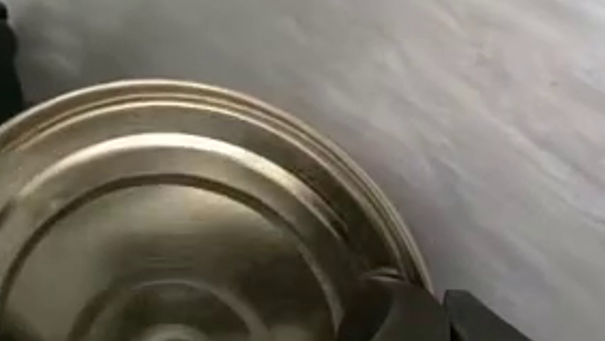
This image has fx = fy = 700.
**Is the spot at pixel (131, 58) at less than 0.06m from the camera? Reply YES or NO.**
NO

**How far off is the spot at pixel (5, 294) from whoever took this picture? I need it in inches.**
The spot at pixel (5, 294) sits about 5.1in away.

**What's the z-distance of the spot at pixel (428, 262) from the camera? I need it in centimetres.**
About 12.3cm.

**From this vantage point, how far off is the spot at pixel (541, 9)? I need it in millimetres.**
Close to 113mm.

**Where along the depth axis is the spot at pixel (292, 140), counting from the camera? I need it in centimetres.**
It's 11.9cm away.

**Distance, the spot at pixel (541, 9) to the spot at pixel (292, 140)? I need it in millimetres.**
Approximately 47mm.

